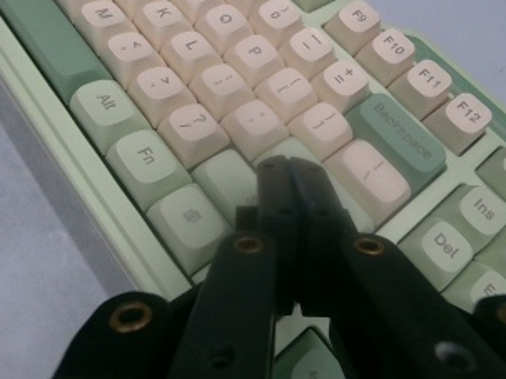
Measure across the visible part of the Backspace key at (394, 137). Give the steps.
True size: about 3.6 cm
Endpoints: (361, 104), (435, 178)
Size in the image = sqrt((435 - 361)^2 + (178 - 104)^2) = 105 px
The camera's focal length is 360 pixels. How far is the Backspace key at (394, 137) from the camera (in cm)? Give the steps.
Depth = focal length * true size / size in the image = 360 * 3.6 / 105 = 12.3 cm
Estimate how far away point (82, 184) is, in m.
0.110
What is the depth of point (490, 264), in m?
0.113
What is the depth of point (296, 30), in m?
0.142
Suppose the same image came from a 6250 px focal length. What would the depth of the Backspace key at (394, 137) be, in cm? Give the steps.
Depth = focal length * true size / size in the image = 6250 * 3.6 / 105 = 214.3 cm
